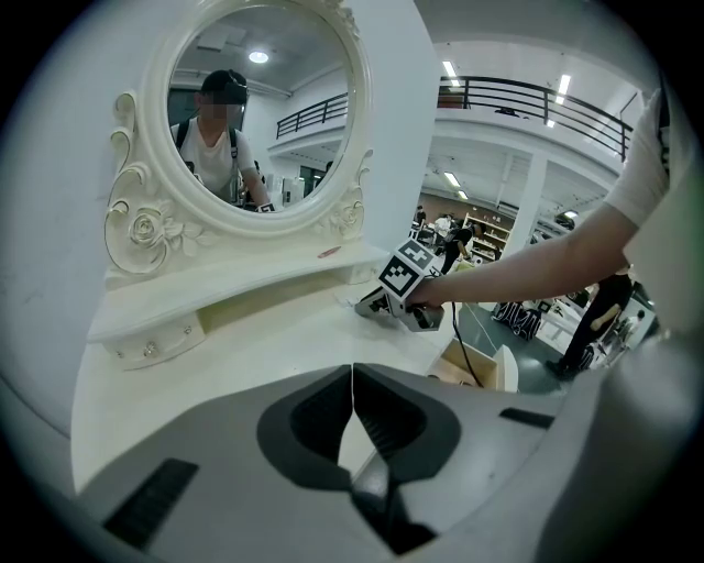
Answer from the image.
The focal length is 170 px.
Query: What's the distance between the surface at (375, 324) and the surface at (437, 279)?
Result: Best guess: 16.7 centimetres.
Query: How long would a straight line from the surface at (320, 278) to the surface at (482, 308) be?
Result: roughly 271.8 centimetres
Query: Am I right that the surface at (319, 138) is closer to the camera than the surface at (358, 207), or not?
Result: No
Query: Estimate depth: the surface at (375, 324).
Result: I'd estimate 36.0 centimetres.
Query: What's the front-to-back distance from the surface at (320, 278) to the surface at (457, 208), relative to the camera?
Result: About 367.4 centimetres.
